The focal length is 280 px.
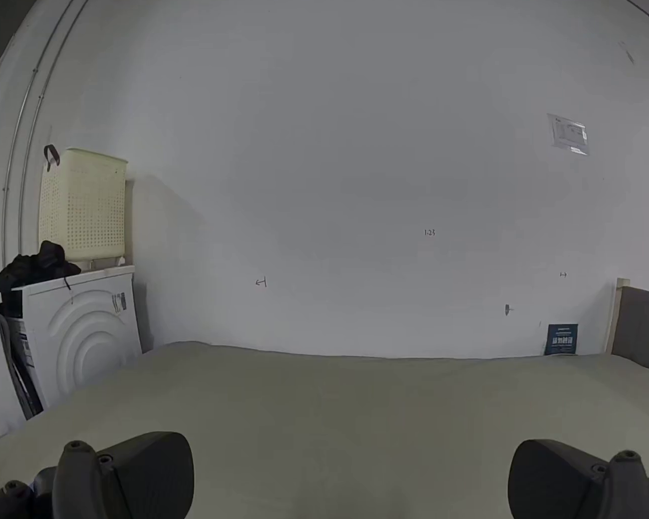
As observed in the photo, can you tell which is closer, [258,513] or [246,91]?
[258,513]

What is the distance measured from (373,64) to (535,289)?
1120 mm

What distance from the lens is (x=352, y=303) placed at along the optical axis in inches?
41.05

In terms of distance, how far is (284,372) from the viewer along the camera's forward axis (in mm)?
854

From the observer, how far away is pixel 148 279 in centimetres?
120.2

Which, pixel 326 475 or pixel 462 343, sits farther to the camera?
pixel 462 343

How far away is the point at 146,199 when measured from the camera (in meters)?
1.188

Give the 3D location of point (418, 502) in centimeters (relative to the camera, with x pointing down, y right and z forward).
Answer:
(37.0, 13.9, 30.8)

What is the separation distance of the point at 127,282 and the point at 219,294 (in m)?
0.428

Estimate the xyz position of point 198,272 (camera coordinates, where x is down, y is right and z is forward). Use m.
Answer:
(0.039, -0.542, 1.151)

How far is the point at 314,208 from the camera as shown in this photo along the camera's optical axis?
1.055 m

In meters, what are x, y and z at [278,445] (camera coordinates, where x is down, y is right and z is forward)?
(0.363, -0.102, 0.478)

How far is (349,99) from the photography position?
39.98 inches

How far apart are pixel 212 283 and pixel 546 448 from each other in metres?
1.215

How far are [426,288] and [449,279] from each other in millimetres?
96

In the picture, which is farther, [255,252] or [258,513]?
[255,252]

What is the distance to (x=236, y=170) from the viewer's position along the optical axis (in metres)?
1.101

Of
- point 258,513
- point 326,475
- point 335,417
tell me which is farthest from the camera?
point 335,417

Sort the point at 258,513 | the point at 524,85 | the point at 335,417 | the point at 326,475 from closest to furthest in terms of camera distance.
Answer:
the point at 258,513 → the point at 326,475 → the point at 335,417 → the point at 524,85

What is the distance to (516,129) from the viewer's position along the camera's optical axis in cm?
91.4

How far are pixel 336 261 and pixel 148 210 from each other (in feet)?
3.013

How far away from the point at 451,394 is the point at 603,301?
0.964 metres

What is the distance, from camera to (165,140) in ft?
3.796
